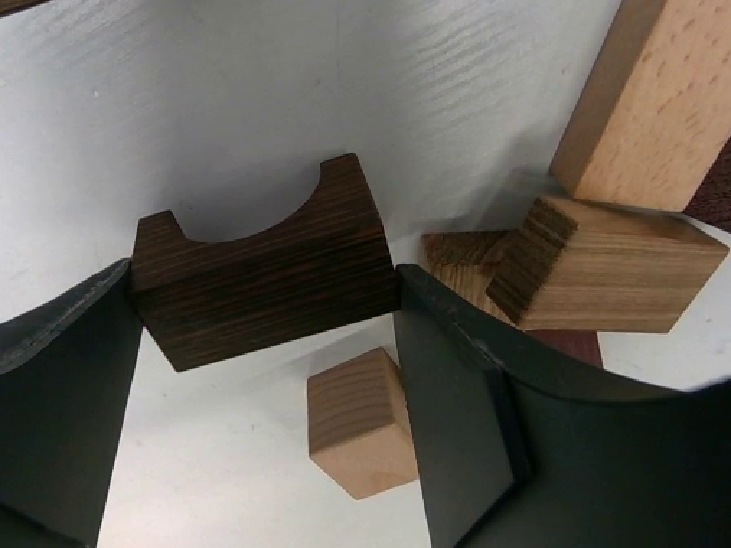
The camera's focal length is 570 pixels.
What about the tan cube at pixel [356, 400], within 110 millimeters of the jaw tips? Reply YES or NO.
YES
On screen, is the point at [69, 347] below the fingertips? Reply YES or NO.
YES
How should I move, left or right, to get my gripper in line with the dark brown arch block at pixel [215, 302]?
Left!
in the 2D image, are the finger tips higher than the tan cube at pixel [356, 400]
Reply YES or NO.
YES
